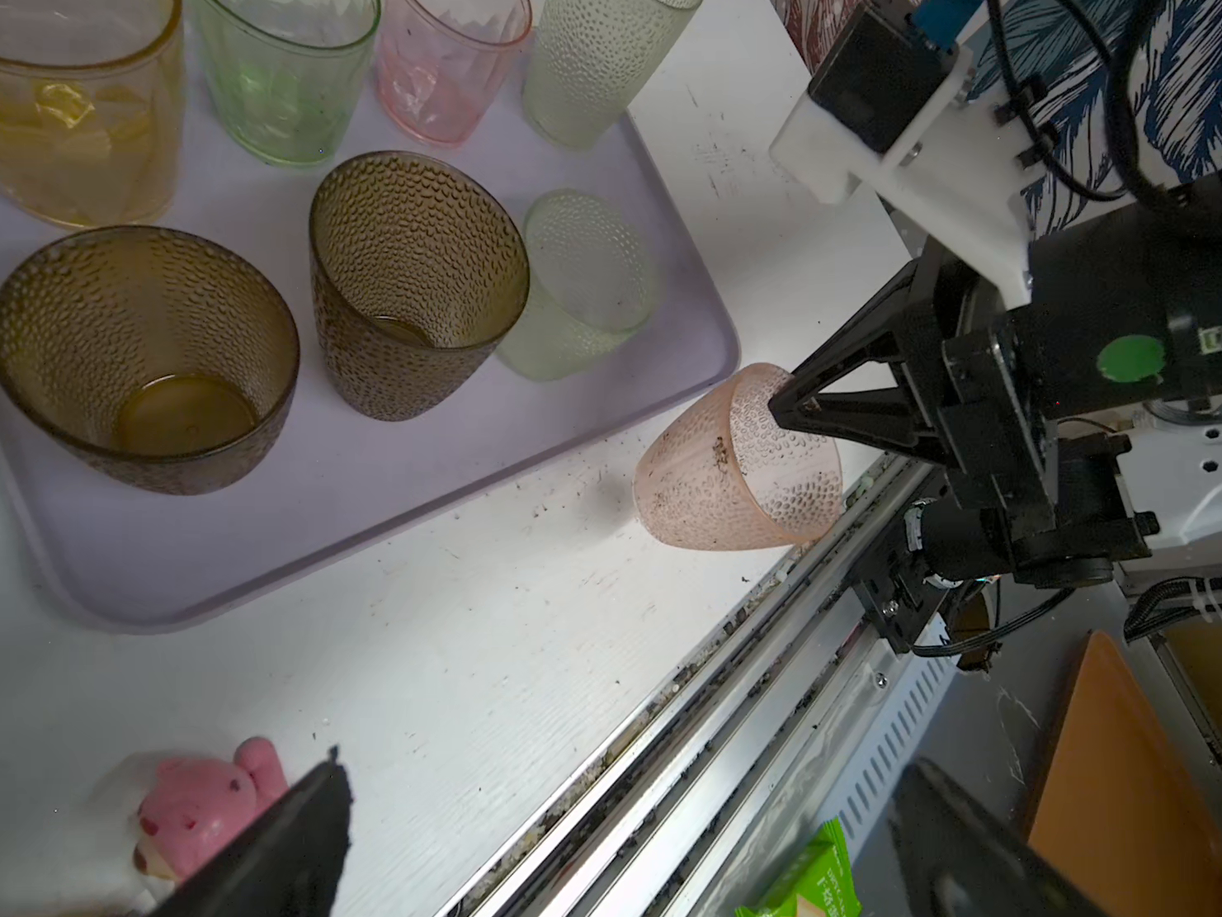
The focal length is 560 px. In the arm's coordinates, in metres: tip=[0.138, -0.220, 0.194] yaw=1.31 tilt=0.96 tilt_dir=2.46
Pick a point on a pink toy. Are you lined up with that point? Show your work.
Pink toy: pixel (208, 798)
Spot straight below the gripper: (400, 739)
Gap right in the picture ≈ -0.064 m
Gap up in the picture ≈ -0.013 m
Picture right, in the arm's axes = (cos(yaw), sin(yaw)) = (cos(1.31), sin(1.31)) = (0.258, 0.966)
Picture up, in the arm's axes = (-sin(yaw), cos(yaw)) = (-0.966, 0.258)
Move = gap right · picture right + gap up · picture up = -0.064 · (0.258, 0.966) + (-0.013) · (-0.966, 0.258) = (-0.004, -0.065) m
New position = tip + move = (0.138, -0.220) + (-0.004, -0.065) = (0.134, -0.285) m
Distance to move = √((-0.004)² + (-0.065)²) = 0.065 m
Lined up (within 0.02 m)? 0.065 ≥ 0.02, so no
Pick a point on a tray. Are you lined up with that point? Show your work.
Tray: pixel (148, 560)
Spot straight below the gripper: (400, 739)
Gap right in the picture ≈ -0.101 m
Gap up in the picture ≈ 0.062 m
Picture right, in the arm's axes = (cos(yaw), sin(yaw)) = (cos(1.31), sin(1.31)) = (0.258, 0.966)
Picture up, in the arm's axes = (-sin(yaw), cos(yaw)) = (-0.966, 0.258)
Move = gap right · picture right + gap up · picture up = -0.101 · (0.258, 0.966) + 0.062 · (-0.966, 0.258) = (-0.086, -0.082) m
New position = tip + move = (0.138, -0.220) + (-0.086, -0.082) = (0.052, -0.302) m
Distance to move = √((-0.086)² + (-0.082)²) = 0.119 m
Lined up (within 0.02 m)? 0.119 ≥ 0.02, so no
